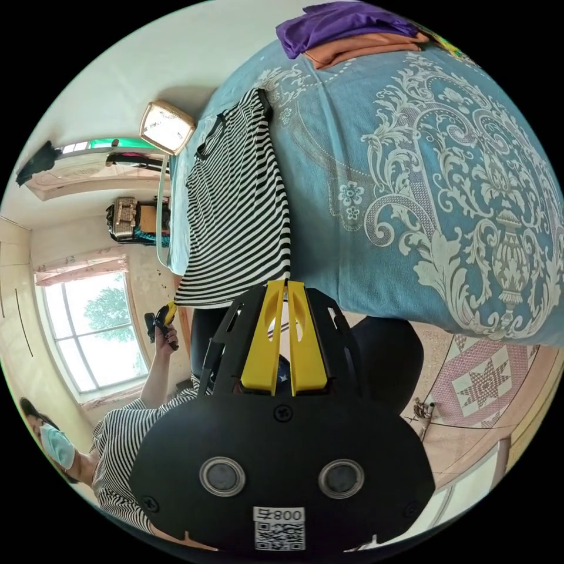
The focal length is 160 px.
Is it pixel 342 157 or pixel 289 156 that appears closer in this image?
pixel 342 157

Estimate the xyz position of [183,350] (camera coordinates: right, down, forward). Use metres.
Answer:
(-2.048, 1.356, 2.942)

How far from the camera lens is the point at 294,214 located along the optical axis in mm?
251

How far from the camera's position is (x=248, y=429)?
0.04 metres

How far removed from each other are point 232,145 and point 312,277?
44.3cm

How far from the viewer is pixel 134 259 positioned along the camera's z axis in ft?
6.82

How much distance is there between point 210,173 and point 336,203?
1.582 feet

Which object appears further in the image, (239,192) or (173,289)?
(173,289)

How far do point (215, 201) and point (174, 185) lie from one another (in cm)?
73.4

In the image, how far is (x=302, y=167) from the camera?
23.0 cm

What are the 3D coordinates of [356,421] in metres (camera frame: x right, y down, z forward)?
(0.025, 0.046, 0.040)

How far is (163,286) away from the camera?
2.57m

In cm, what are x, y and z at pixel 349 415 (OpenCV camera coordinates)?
(2.3, 4.4, 4.3)

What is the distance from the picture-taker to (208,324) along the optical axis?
18.76 inches

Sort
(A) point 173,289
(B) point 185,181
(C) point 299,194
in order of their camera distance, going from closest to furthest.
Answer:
(C) point 299,194 < (B) point 185,181 < (A) point 173,289

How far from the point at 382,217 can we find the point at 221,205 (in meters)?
0.39

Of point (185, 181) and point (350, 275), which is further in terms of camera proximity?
point (185, 181)

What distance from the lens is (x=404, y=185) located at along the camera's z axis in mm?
139

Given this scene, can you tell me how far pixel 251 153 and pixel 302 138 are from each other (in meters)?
0.14

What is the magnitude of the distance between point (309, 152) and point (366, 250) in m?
0.19

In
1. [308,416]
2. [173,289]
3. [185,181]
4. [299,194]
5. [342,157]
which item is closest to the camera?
[308,416]

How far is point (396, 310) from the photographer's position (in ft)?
0.55

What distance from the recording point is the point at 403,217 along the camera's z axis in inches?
5.82
